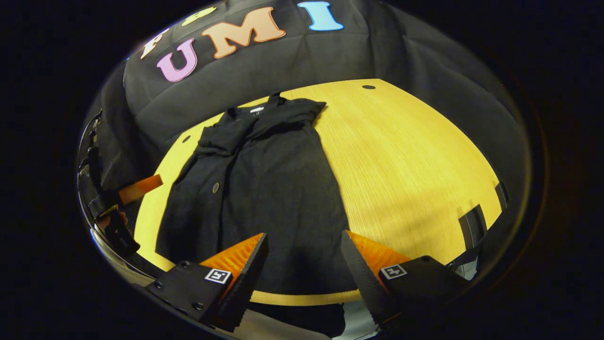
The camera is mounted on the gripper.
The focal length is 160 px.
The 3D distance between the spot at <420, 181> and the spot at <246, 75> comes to 81.7 cm.
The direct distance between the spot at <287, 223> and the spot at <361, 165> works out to 14.4 cm.
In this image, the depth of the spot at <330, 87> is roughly 47.9 cm.
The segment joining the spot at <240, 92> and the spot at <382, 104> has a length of 65.9 cm.
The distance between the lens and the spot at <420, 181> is 17.5 cm.
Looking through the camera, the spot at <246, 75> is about 54.3 cm away.
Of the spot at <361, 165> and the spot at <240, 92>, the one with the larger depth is the spot at <240, 92>.
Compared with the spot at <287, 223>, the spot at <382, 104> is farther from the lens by 13.8 cm.
